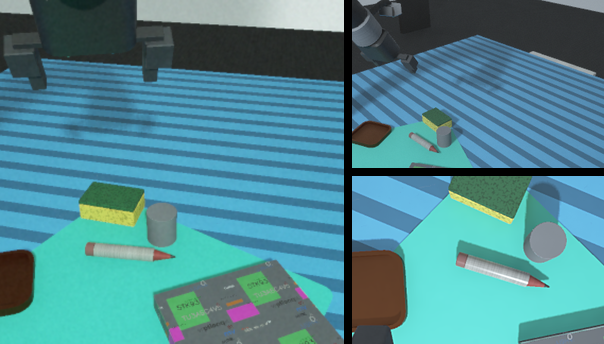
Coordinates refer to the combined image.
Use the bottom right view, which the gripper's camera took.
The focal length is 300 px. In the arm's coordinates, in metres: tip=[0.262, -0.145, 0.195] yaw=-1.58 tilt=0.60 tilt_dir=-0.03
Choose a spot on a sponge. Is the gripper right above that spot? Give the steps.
Sponge: at (488, 185)
Where the gripper would land, going straight down: (484, 307)
Offset right in the picture: about 0.004 m
Offset up in the picture: about 0.145 m
Picture right, in the arm's axes = (cos(yaw), sin(yaw)) = (cos(-1.58), sin(-1.58)) = (-0.009, -1.000)
Picture up, in the arm's axes = (-sin(yaw), cos(yaw)) = (1.000, -0.009)
Move = offset right * picture right + offset up * picture up = 0.004 * (-0.009, -1.000) + 0.145 * (1.000, -0.009) = (0.145, -0.005) m
Target = tip + move = (0.262, -0.145) + (0.145, -0.005) = (0.407, -0.150) m
Length of the move = sqrt(0.145^2 + (-0.005)^2) = 0.145 m
Lined up (within 0.02 m)? 0.145 >= 0.02, so no
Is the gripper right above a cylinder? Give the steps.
Cylinder: at (545, 242)
Where the gripper would land, going straight down: (484, 307)
Offset right in the picture: about 0.067 m
Offset up in the picture: about 0.076 m
Picture right, in the arm's axes = (cos(yaw), sin(yaw)) = (cos(-1.58), sin(-1.58)) = (-0.009, -1.000)
Picture up, in the arm's axes = (-sin(yaw), cos(yaw)) = (1.000, -0.009)
Move = offset right * picture right + offset up * picture up = 0.067 * (-0.009, -1.000) + 0.076 * (1.000, -0.009) = (0.075, -0.068) m
Target = tip + move = (0.262, -0.145) + (0.075, -0.068) = (0.337, -0.213) m
Length of the move = sqrt(0.075^2 + (-0.068)^2) = 0.101 m
Lined up (within 0.02 m)? 0.101 >= 0.02, so no
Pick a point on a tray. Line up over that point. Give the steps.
Tray: at (363, 290)
Where the gripper would land, going straight down: (484, 307)
Offset right in the picture: about -0.153 m
Offset up in the picture: about 0.021 m
Picture right, in the arm's axes = (cos(yaw), sin(yaw)) = (cos(-1.58), sin(-1.58)) = (-0.009, -1.000)
Picture up, in the arm's axes = (-sin(yaw), cos(yaw)) = (1.000, -0.009)
Move = offset right * picture right + offset up * picture up = -0.153 * (-0.009, -1.000) + 0.021 * (1.000, -0.009) = (0.022, 0.153) m
Target = tip + move = (0.262, -0.145) + (0.022, 0.153) = (0.284, 0.008) m
Length of the move = sqrt(0.022^2 + 0.153^2) = 0.155 m
Lined up already (within 0.02 m)? 0.155 >= 0.02, so no
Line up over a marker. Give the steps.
Marker: at (498, 271)
Where the gripper would land, going straight down: (484, 307)
Offset right in the picture: about 0.017 m
Offset up in the picture: about 0.045 m
Picture right, in the arm's axes = (cos(yaw), sin(yaw)) = (cos(-1.58), sin(-1.58)) = (-0.009, -1.000)
Picture up, in the arm's axes = (-sin(yaw), cos(yaw)) = (1.000, -0.009)
Move = offset right * picture right + offset up * picture up = 0.017 * (-0.009, -1.000) + 0.045 * (1.000, -0.009) = (0.045, -0.017) m
Target = tip + move = (0.262, -0.145) + (0.045, -0.017) = (0.307, -0.162) m
Length of the move = sqrt(0.045^2 + (-0.017)^2) = 0.048 m
Lined up already (within 0.02 m)? 0.048 >= 0.02, so no
